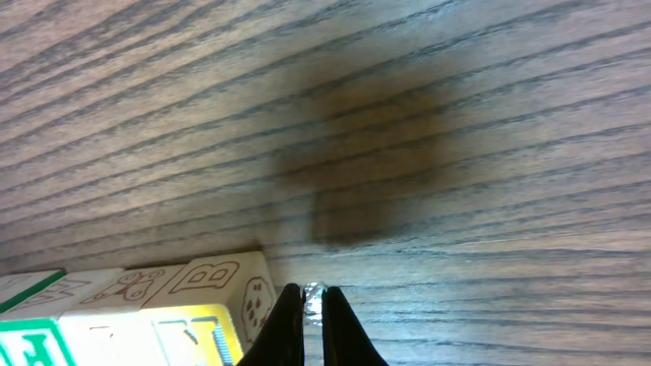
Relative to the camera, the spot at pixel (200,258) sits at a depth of 12.2 cm.
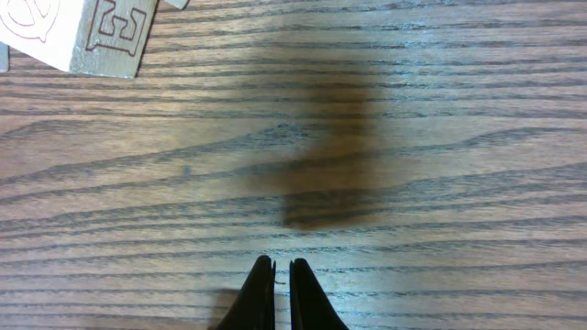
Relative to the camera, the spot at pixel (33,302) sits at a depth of 14.2 cm.
